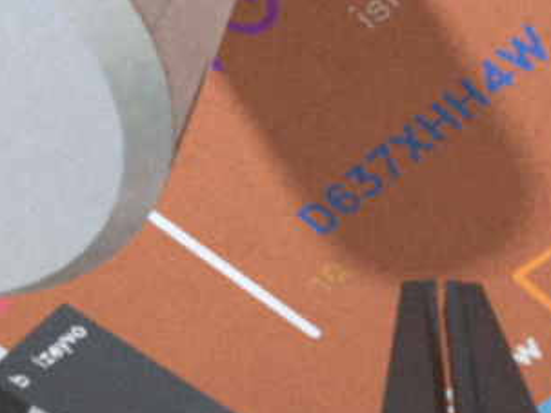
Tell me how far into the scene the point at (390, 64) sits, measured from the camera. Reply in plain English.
8.9 in from the camera.
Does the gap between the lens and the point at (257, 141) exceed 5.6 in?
yes
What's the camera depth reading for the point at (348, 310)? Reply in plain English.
I'd say 11.1 in.
